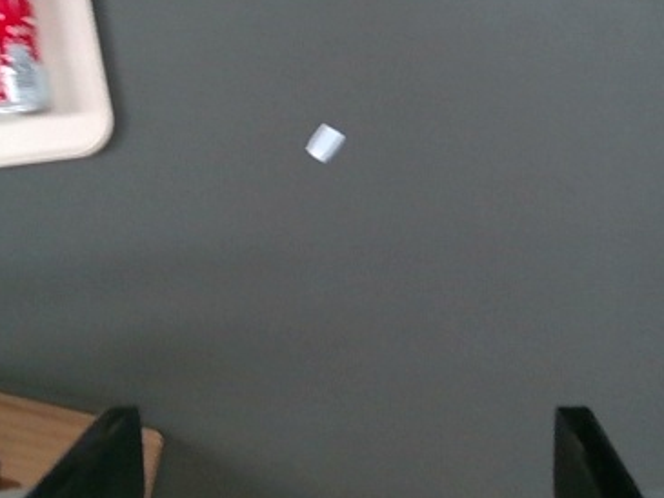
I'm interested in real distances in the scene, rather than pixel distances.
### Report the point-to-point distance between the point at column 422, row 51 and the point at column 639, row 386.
Roughly 383 millimeters.

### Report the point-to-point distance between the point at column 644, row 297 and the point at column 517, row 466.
Roughly 208 millimeters.

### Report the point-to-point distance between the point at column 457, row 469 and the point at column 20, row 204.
Roughly 478 millimeters.

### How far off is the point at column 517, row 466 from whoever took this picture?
Approximately 699 millimeters.

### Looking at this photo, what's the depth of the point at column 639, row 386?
I'd say 672 millimeters.

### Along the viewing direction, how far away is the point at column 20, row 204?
About 642 millimeters from the camera.

